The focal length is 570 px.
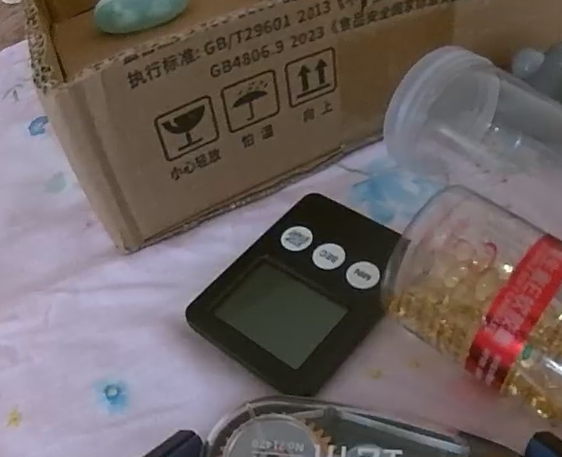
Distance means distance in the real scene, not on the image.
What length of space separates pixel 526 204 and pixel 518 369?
0.058 m

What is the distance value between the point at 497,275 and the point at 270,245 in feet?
0.273

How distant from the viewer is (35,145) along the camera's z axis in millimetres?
271

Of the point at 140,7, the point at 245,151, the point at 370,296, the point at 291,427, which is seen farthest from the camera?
the point at 140,7

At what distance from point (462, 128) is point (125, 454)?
0.486 ft

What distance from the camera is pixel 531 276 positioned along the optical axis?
0.421 ft

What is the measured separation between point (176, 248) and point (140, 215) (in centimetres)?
1.9

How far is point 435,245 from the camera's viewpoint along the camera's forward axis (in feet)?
0.470

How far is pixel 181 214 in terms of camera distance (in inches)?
8.14

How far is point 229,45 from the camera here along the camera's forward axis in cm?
17.3

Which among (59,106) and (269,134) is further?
(269,134)

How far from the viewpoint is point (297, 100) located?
0.657 feet

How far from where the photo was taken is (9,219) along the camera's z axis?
0.760 feet

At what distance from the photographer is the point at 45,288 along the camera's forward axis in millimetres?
201

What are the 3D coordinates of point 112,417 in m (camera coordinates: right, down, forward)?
(-0.053, 0.056, 0.162)

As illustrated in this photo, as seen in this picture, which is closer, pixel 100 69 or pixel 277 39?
pixel 100 69

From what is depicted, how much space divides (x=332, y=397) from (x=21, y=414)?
102mm

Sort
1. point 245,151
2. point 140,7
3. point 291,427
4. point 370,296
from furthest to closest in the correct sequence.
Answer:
point 140,7, point 245,151, point 370,296, point 291,427

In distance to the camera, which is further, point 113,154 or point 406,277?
point 113,154

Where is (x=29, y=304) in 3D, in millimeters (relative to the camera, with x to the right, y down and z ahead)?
(-95, 25, 197)

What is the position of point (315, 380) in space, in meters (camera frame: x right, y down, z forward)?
(0.009, 0.043, 0.157)

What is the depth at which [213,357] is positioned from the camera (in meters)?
0.173

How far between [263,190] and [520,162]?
0.322ft
